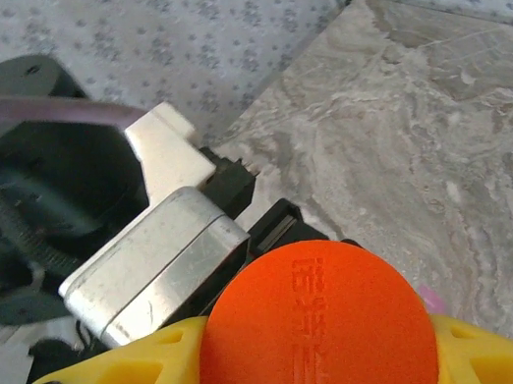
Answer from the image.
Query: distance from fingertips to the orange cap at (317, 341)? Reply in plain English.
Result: From the fingertips, the distance to the orange cap at (317, 341) comes to 1.8 cm.
